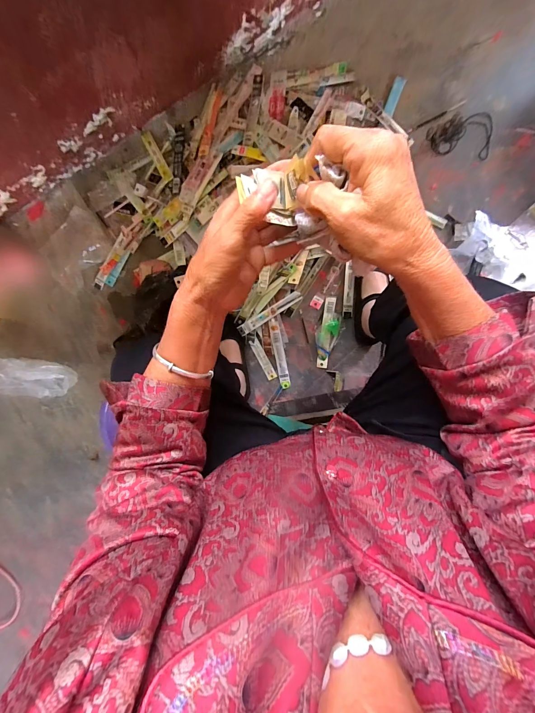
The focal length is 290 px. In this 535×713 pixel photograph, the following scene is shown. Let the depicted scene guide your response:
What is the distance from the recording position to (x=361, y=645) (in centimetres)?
14.3

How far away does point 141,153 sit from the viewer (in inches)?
29.40

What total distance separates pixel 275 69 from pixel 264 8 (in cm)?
9.3

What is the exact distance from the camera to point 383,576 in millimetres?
140

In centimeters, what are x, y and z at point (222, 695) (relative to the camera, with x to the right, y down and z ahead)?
(-2.0, 14.7, 12.7)

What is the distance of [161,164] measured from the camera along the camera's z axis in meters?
0.71

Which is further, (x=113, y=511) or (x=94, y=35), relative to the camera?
(x=94, y=35)

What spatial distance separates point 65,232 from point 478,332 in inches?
37.32

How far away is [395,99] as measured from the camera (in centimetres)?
65.3

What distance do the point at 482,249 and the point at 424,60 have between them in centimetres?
43.1

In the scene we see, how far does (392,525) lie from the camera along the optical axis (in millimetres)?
202

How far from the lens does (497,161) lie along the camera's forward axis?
0.65 meters

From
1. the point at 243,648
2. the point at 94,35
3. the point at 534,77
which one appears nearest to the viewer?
the point at 243,648

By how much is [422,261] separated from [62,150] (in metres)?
0.86

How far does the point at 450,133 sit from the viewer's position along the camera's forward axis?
2.123ft

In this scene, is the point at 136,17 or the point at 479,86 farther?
the point at 479,86

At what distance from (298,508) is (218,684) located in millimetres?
104

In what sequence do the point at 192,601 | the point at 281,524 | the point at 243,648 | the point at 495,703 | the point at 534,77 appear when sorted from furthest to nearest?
1. the point at 534,77
2. the point at 281,524
3. the point at 192,601
4. the point at 243,648
5. the point at 495,703

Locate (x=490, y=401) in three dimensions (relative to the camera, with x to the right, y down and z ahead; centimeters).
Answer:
(18.1, 3.7, 23.6)

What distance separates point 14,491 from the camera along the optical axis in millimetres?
891

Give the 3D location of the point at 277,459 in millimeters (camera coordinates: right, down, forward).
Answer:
(9, 100, 282)

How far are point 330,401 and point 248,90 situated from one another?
744mm

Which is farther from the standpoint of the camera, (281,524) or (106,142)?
(106,142)
